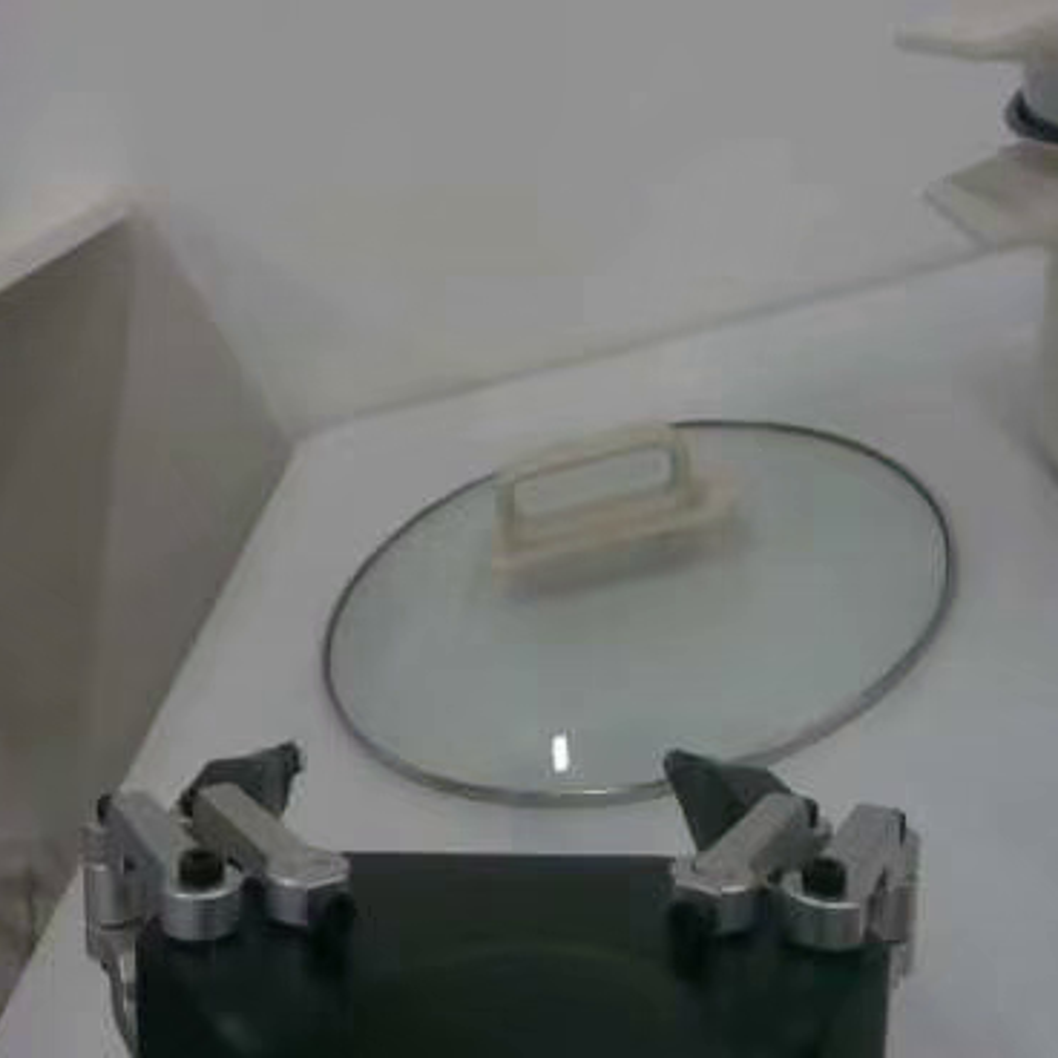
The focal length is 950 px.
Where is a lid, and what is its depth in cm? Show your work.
Location: (665, 593)
Edges: (335, 701), (945, 522)
Size in pixels = √((945 − 335)² + (701 − 522)²) = 636 px
Real size ≈ 26.8 cm
Distance from the camera = focal length × real size ÷ size in pixels = 950 × 26.8 ÷ 636 = 40.0 cm
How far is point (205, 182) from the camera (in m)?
0.645
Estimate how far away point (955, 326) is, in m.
0.540
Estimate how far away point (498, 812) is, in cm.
32.9
